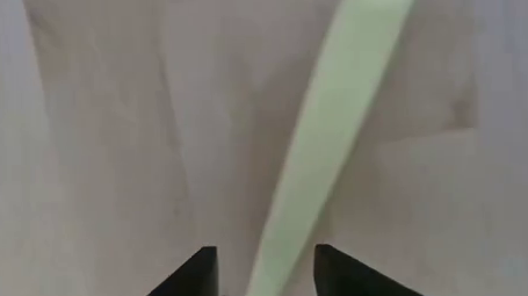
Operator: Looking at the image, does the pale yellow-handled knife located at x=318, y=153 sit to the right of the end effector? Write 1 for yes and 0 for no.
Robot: 1
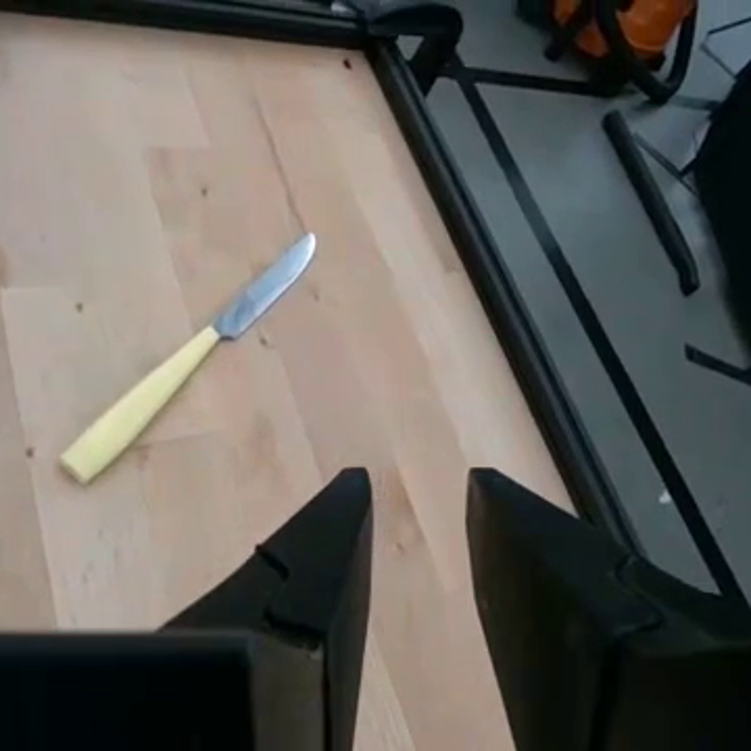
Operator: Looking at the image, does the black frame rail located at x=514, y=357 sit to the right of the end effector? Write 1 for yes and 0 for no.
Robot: 1
